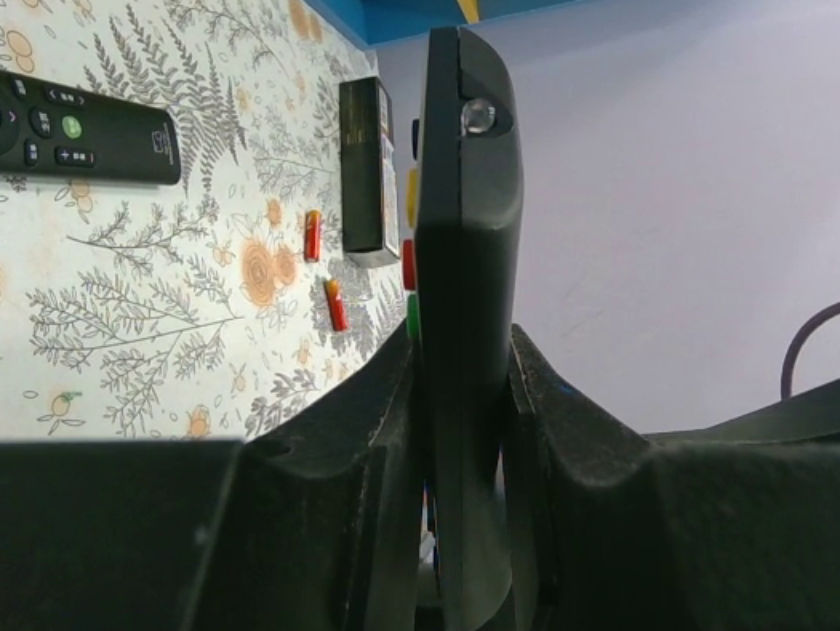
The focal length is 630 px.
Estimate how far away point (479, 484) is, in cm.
10.2
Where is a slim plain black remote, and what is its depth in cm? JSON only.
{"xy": [32, 125], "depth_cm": 23.1}
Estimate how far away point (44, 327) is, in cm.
24.0
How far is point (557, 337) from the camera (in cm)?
79.4
